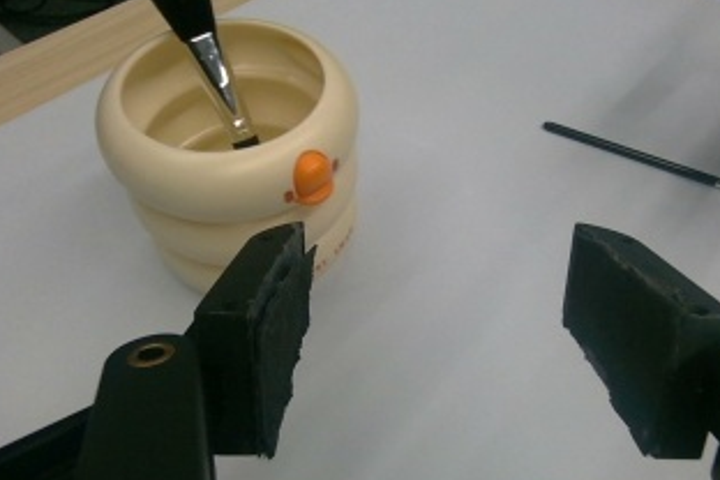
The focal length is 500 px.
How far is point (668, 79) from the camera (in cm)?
37.7
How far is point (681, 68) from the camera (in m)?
0.387
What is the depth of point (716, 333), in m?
0.068
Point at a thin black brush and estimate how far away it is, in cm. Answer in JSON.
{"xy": [670, 165], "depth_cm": 32.2}
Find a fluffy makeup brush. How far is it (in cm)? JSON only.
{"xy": [197, 38], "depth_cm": 20.5}
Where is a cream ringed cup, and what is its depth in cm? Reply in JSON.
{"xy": [192, 171], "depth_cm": 17.4}
